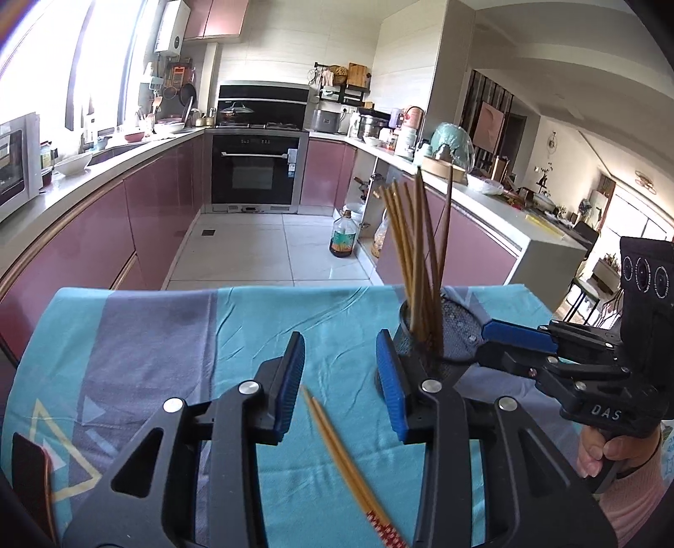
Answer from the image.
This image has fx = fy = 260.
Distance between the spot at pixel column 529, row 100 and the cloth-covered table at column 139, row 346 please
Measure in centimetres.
That's roughly 493.6 cm.
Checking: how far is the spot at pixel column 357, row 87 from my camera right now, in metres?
It's about 2.268 m away.
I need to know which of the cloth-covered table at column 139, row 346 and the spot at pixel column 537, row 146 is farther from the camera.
the spot at pixel column 537, row 146
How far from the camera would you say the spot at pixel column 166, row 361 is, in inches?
8.5 in.
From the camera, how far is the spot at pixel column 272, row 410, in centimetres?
Approximately 7.0 cm.
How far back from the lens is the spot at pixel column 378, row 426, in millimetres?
Looks like 212 mm.
